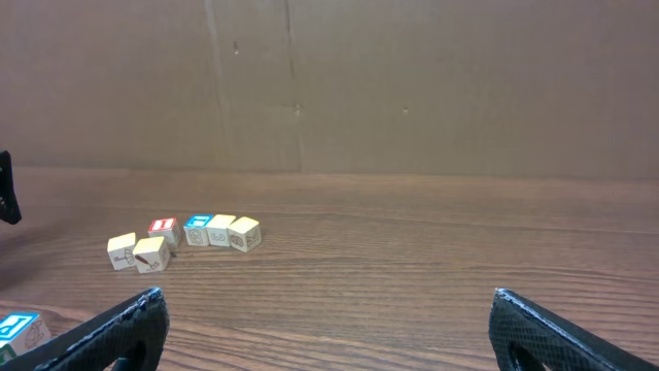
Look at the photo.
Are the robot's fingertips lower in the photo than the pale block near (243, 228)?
Yes.
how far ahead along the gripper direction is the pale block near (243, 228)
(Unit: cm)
The fingertips would draw even with the pale block near (243, 228) after a forward move of 29.2cm.
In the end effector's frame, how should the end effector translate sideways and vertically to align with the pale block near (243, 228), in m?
The alignment correction needed for the pale block near (243, 228) in the tool frame is 0.108m to the left and 0.157m down.
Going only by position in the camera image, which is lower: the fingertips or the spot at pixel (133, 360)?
In the camera image, the spot at pixel (133, 360) appears lower than the fingertips.
